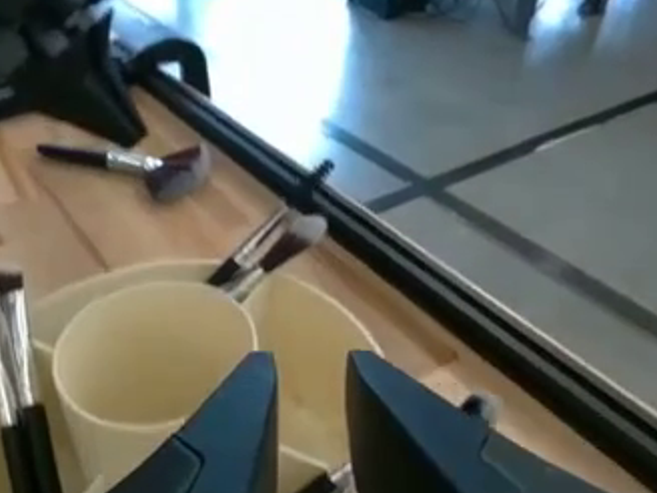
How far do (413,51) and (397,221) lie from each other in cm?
137.2

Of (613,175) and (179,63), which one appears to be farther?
(613,175)

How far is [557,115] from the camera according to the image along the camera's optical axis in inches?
99.45

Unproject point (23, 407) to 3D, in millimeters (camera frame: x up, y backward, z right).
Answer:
(-56, -213, -106)

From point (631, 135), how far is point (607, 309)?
998 mm

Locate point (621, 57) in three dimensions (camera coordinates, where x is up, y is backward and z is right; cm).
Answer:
(82.1, -300.0, 126.5)

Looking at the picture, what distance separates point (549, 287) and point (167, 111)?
4.465 ft

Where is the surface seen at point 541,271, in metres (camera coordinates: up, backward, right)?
(-0.068, -1.783, 0.556)

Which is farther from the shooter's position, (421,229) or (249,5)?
(249,5)

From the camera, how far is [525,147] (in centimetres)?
233.7

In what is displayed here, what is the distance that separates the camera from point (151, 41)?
639 millimetres

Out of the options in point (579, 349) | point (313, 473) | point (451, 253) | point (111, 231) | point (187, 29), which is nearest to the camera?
point (313, 473)

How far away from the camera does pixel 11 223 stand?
0.446m

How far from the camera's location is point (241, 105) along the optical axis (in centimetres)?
257.6

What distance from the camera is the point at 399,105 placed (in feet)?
8.525

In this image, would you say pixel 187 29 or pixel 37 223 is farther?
pixel 187 29

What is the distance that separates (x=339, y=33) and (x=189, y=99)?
9.213ft

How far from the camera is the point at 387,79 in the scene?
9.168 ft

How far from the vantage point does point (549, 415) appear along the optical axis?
32.4 cm

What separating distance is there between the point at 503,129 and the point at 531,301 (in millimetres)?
941

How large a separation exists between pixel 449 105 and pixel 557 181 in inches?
24.32

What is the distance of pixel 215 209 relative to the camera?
18.19 inches

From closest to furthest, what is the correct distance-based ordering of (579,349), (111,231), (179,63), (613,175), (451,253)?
(111,231), (179,63), (579,349), (451,253), (613,175)
